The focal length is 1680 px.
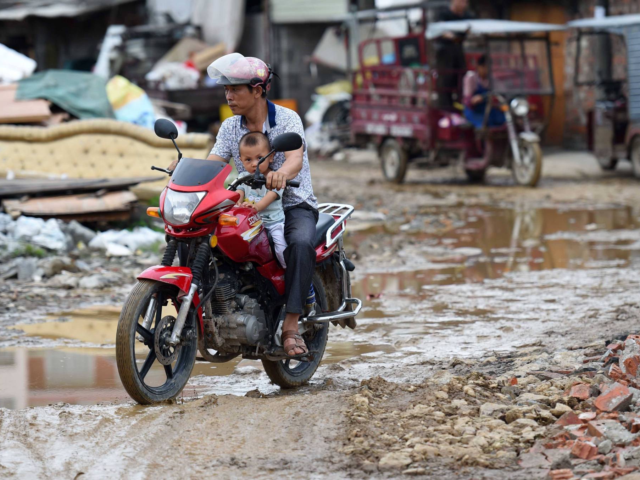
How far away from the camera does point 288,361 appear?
1031 cm

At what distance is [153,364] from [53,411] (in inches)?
86.4

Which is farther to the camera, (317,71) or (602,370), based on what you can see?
(317,71)

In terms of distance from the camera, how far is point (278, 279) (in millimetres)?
9577

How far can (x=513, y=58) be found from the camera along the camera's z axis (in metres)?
28.3

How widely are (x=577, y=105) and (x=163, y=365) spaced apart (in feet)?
91.2

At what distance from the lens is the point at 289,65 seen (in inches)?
1792

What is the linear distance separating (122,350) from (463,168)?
72.0 ft

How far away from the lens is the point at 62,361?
11078 millimetres

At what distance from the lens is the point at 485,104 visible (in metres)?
27.7

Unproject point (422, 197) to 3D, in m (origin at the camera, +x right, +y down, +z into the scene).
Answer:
(1.64, -0.67, 26.90)

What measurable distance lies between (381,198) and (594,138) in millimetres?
5167

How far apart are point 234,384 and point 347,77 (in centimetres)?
3202

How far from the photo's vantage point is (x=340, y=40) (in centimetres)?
4291

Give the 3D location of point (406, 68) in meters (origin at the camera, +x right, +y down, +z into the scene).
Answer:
(1.49, -2.94, 28.91)

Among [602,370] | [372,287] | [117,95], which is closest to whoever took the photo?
[602,370]

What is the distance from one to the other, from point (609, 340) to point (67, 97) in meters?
16.4

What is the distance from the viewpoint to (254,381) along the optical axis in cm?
1033

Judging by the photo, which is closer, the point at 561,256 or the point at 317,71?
the point at 561,256

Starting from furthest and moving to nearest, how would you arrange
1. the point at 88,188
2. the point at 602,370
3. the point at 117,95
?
the point at 117,95 > the point at 88,188 > the point at 602,370

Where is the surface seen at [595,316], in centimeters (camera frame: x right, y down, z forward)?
(205, 57, 1253)

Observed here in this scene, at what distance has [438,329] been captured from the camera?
1239 cm
